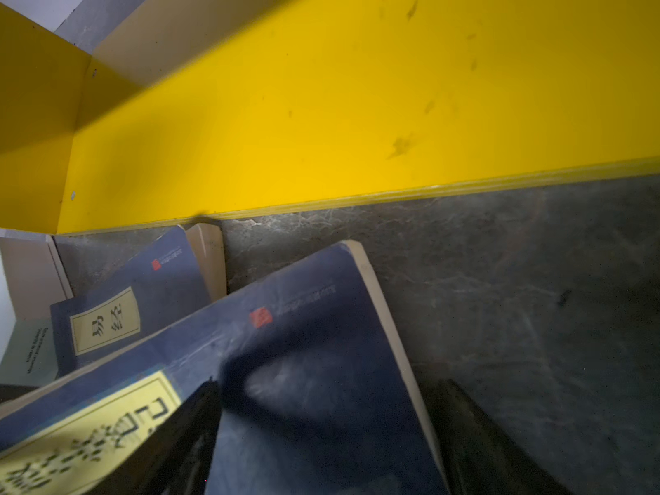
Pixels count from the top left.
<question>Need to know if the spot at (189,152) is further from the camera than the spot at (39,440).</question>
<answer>Yes</answer>
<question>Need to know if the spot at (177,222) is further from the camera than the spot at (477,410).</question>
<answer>Yes</answer>
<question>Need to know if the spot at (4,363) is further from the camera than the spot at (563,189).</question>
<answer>Yes</answer>
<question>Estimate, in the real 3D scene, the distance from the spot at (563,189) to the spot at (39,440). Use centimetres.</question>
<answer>Around 21.2 centimeters.</answer>
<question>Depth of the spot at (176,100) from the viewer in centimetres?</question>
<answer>Roughly 19.3 centimeters from the viewpoint.</answer>
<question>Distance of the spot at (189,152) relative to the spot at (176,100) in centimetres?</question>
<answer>My estimate is 4.6 centimeters.</answer>
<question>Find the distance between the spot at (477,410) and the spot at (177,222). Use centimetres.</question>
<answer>Approximately 18.5 centimeters.</answer>
